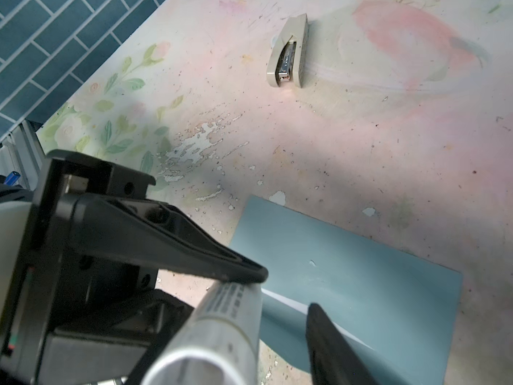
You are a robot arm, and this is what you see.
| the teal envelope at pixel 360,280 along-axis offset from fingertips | 4.5 inches. |
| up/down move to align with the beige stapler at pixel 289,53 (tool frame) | 3.1 inches up. |
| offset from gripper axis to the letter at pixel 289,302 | 2.0 inches right; 5.4 inches down. |
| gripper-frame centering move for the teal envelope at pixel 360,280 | 4.7 inches right; 4.3 inches down. |
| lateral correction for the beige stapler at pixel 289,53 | Right. |
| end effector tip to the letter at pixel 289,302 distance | 7.3 inches. |
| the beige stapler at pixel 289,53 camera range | 13.6 inches. |
